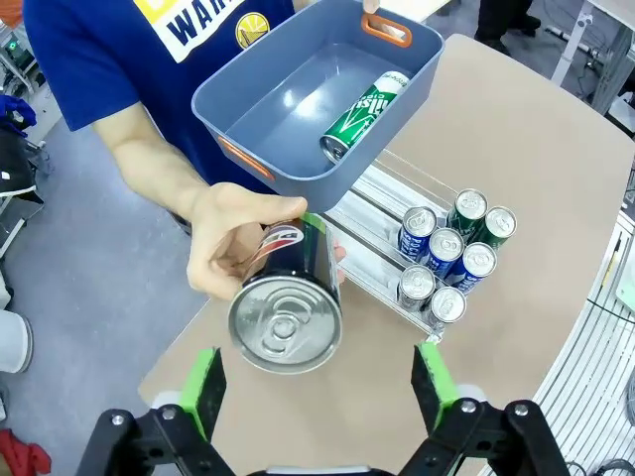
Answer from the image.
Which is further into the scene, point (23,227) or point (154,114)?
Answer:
That's point (23,227).
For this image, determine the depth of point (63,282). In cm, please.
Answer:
Depth: 176 centimeters.
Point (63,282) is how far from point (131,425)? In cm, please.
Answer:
That's roughly 225 centimeters.
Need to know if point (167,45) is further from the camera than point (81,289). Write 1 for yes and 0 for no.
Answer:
0
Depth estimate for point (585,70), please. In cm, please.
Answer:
That's 180 centimeters.
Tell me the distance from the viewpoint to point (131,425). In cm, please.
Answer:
The camera is 8 centimeters from point (131,425).
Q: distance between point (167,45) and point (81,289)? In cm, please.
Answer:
My estimate is 185 centimeters.
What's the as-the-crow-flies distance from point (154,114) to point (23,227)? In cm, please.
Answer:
approx 243 centimeters
